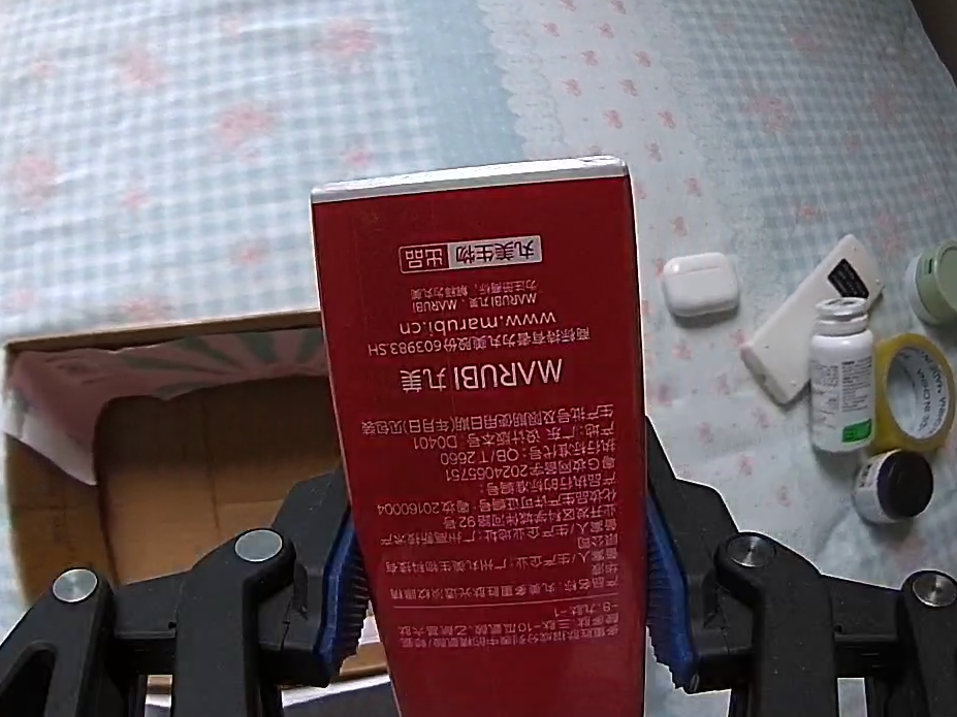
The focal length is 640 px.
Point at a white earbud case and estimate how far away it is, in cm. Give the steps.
Location: (700, 287)
Endpoints: (694, 255), (707, 319)
Size in pixels = sqrt((707 - 694)^2 + (319 - 255)^2) = 65 px
Physical size: about 4.6 cm
Depth = focal length * physical size / size in pixels = 640 * 4.6 / 65 = 45.3 cm
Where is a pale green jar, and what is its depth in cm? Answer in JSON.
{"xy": [944, 279], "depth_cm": 45.3}
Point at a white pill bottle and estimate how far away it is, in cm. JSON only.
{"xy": [837, 378], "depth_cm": 39.1}
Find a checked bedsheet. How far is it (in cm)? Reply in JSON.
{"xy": [93, 101], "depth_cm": 40.4}
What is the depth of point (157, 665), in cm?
6.3
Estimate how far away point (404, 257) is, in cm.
7.7
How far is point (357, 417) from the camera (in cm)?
7.8
